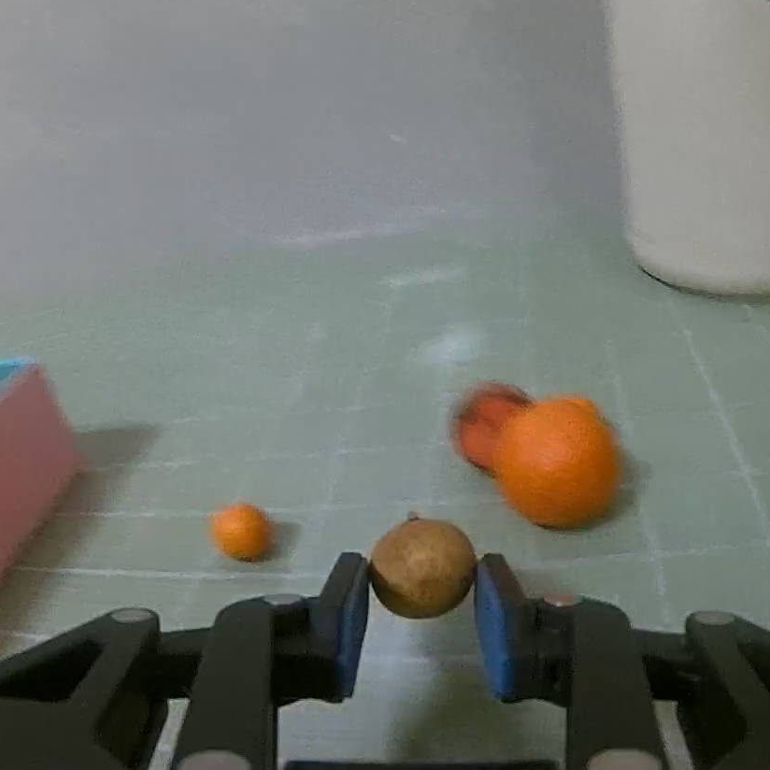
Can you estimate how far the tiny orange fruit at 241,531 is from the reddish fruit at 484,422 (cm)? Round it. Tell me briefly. About 9 centimetres.
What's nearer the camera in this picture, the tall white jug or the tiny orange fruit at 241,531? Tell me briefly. The tiny orange fruit sits closer.
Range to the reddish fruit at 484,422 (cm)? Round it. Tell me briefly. The reddish fruit at 484,422 sits about 23 centimetres away.
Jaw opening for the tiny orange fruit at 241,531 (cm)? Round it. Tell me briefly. Looks like 2 centimetres.
